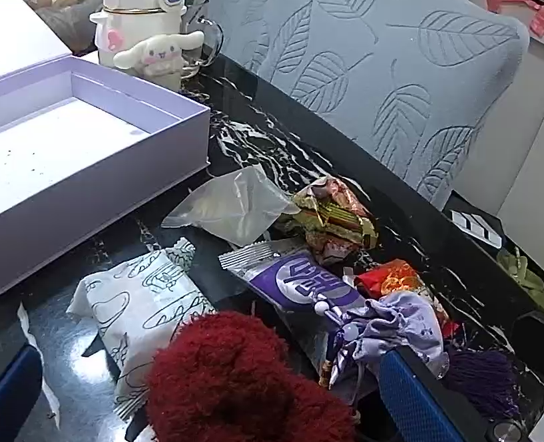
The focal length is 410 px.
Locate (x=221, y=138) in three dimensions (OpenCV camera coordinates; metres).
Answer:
(-0.051, -0.085, 0.412)

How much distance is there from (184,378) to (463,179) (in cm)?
173.9

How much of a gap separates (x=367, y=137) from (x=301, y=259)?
0.360m

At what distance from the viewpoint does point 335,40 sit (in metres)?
0.581

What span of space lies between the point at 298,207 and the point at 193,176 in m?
0.131

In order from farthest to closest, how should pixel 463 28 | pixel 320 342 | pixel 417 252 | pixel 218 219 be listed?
pixel 463 28 > pixel 417 252 > pixel 218 219 > pixel 320 342

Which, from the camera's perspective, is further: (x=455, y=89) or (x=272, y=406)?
(x=455, y=89)

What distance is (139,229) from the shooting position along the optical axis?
11.55 inches

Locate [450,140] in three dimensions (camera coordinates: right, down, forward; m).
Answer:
(0.231, -0.101, 0.483)

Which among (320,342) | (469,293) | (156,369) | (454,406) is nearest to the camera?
(454,406)

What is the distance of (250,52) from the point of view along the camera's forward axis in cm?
68.1

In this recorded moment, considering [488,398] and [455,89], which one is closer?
[488,398]

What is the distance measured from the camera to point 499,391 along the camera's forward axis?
22.6 cm

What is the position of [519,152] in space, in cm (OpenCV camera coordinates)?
(98.1, -26.2, 137.5)

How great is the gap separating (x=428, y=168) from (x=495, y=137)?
3.926ft

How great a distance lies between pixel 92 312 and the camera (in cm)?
18.6

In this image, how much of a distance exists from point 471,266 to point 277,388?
24.8cm

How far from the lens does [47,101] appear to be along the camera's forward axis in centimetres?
40.8

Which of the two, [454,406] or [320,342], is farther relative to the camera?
[320,342]

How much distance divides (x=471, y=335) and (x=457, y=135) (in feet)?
0.972

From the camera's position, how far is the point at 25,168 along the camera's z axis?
32.1cm

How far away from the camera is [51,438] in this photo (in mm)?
165

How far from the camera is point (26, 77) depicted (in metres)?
0.369
